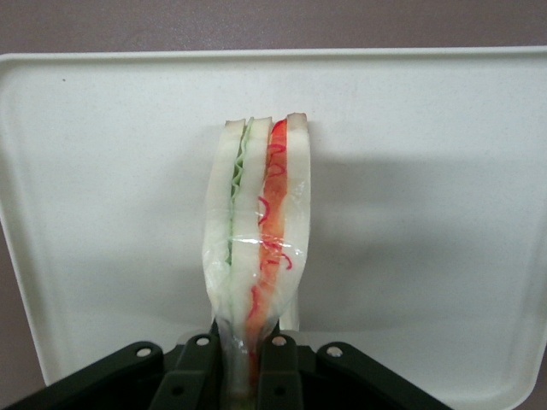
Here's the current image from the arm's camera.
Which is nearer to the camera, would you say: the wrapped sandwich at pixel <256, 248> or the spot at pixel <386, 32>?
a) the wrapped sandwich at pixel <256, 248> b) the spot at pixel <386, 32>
a
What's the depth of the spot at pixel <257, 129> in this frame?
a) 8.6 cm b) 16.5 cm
b
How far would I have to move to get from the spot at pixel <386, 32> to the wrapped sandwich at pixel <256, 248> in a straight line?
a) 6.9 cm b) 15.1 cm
b
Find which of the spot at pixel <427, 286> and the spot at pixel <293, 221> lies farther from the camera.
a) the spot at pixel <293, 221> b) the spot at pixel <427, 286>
b
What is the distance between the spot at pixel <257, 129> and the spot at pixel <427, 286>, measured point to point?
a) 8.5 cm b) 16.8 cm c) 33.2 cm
b
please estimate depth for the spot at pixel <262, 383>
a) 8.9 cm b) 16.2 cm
a
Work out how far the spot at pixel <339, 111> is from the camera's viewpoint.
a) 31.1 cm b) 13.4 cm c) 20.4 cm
c
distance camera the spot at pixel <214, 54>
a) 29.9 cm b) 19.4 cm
b
